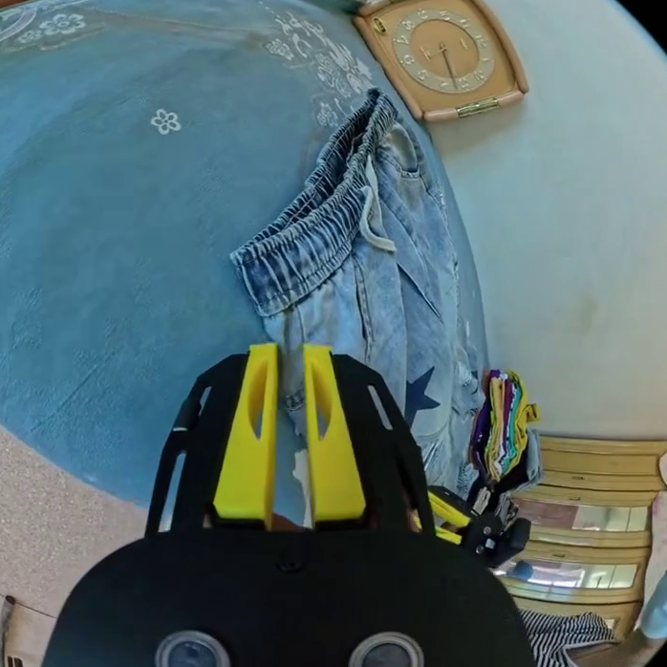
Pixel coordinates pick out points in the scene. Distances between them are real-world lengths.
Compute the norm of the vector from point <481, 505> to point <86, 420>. around 134.0 cm
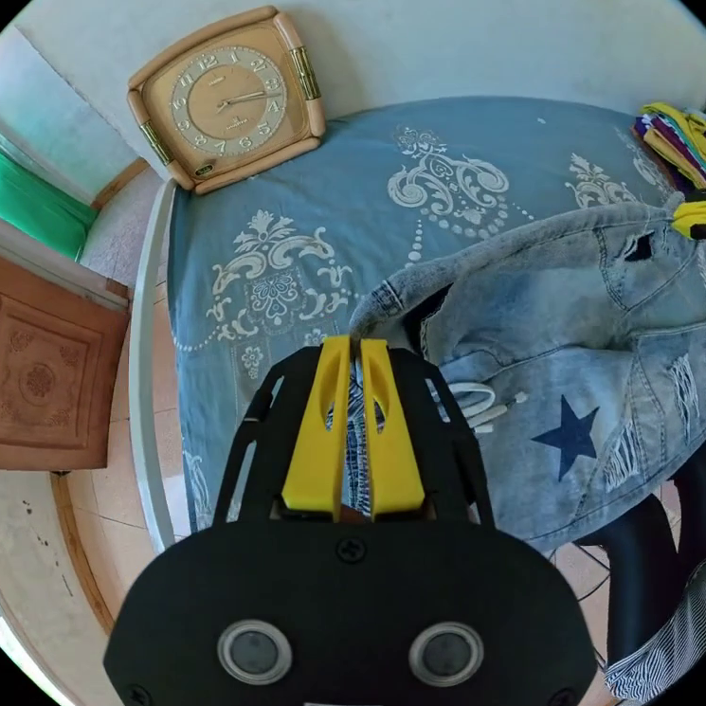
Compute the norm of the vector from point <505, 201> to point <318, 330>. around 49.2 cm
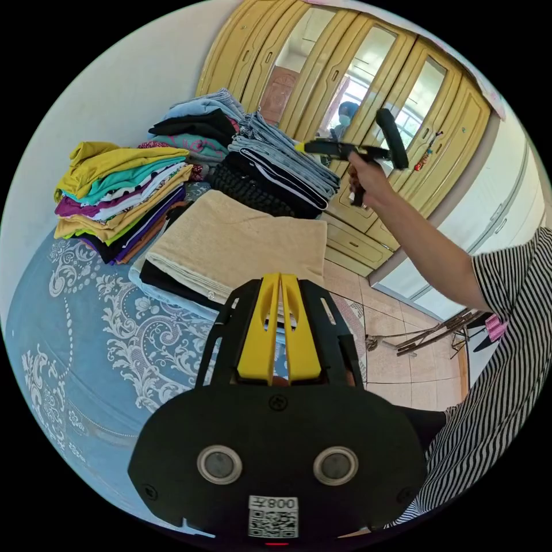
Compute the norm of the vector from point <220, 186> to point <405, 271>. around 199.3 cm
